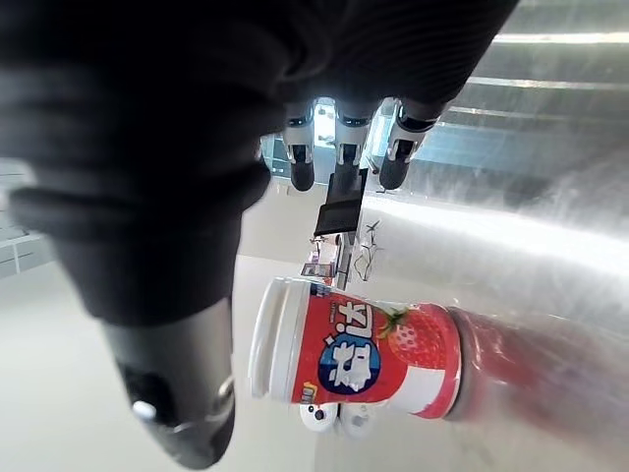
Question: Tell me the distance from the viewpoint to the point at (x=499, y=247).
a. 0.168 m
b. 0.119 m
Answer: a.

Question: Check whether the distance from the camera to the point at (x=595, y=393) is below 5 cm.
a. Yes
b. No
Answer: b.

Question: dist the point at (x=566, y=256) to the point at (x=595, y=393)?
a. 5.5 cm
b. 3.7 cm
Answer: a.

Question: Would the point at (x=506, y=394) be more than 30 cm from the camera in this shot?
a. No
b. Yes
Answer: a.

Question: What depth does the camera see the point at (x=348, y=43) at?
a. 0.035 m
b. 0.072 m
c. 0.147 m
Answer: b.

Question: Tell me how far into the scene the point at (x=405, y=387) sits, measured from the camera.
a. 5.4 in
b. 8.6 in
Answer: a.

